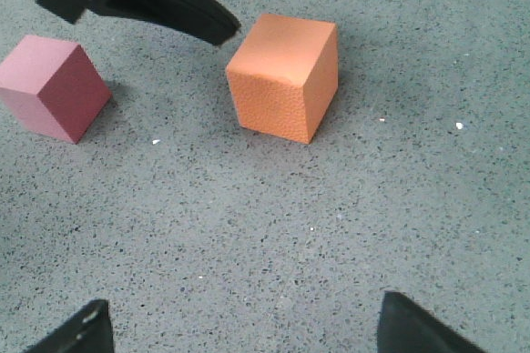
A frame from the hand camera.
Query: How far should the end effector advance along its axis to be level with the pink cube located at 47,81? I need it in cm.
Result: About 26 cm
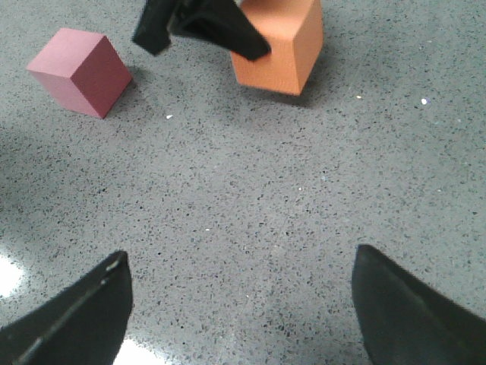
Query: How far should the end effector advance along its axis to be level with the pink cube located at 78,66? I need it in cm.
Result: About 26 cm
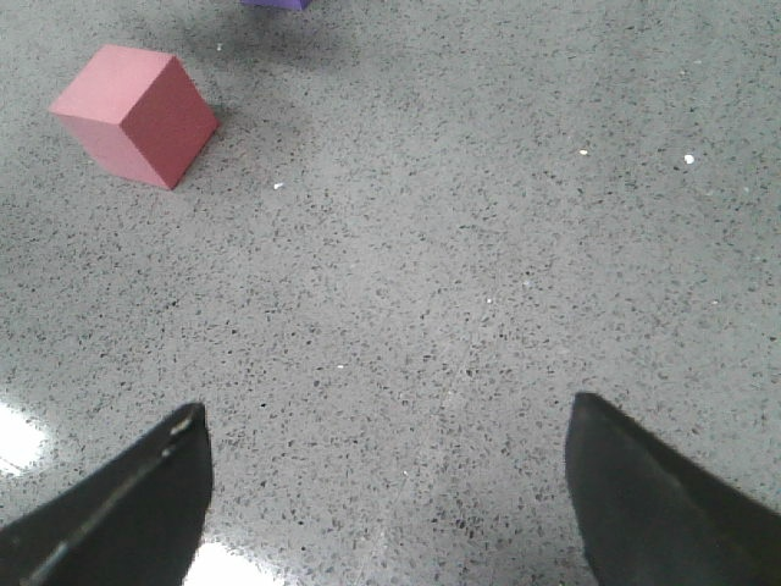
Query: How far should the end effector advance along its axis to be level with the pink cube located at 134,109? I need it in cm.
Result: About 26 cm
